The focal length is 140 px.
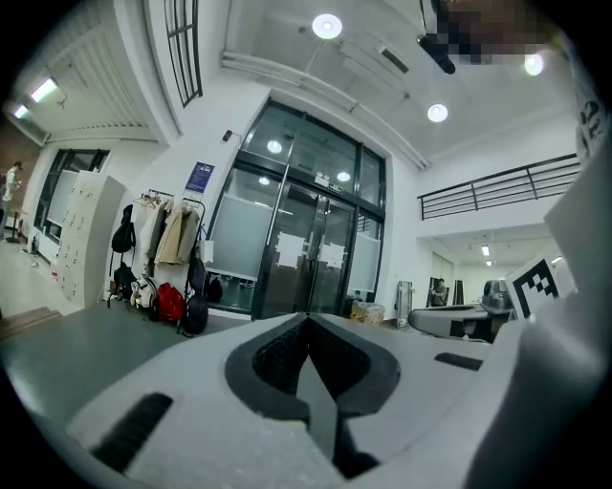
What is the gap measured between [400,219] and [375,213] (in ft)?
2.37

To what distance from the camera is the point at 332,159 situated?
3.06 meters

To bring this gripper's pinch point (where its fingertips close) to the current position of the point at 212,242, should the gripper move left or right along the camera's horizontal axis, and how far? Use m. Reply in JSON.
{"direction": "left", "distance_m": 1.137}

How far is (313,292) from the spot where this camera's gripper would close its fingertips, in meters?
2.63

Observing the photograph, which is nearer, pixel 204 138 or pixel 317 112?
pixel 204 138

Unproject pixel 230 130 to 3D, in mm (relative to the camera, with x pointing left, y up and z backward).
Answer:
(1249, 1879, -1886)

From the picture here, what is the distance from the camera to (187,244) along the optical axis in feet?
4.29

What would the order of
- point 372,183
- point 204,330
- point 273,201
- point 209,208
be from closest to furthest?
point 204,330
point 209,208
point 273,201
point 372,183

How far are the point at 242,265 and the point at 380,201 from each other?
11.787ft

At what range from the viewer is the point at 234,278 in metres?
2.16

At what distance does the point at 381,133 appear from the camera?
3.06 m

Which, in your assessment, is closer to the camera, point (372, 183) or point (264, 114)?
point (264, 114)

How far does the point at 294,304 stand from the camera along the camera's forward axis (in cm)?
244.9

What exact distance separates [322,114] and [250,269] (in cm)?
381.7

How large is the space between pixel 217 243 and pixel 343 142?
3.73m

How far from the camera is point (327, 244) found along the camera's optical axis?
276.7cm

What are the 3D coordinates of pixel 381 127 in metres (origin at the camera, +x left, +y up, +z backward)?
(-1.955, 2.997, -2.898)

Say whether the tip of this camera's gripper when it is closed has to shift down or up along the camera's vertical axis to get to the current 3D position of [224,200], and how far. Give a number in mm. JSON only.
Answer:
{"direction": "up", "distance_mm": 755}

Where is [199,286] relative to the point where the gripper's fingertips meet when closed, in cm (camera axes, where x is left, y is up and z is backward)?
(121.6, -44.4, -127.4)

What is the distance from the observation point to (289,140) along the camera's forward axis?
2668 millimetres

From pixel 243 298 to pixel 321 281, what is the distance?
1.43m

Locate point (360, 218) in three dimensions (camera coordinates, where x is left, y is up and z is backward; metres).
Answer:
(-1.292, 0.569, -3.226)

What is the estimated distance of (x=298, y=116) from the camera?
281.1 cm

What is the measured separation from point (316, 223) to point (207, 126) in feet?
8.59

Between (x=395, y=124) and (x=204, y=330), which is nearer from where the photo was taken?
(x=204, y=330)

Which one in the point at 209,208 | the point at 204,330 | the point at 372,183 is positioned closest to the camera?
the point at 204,330

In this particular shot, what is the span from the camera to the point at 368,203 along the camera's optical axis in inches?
125.60
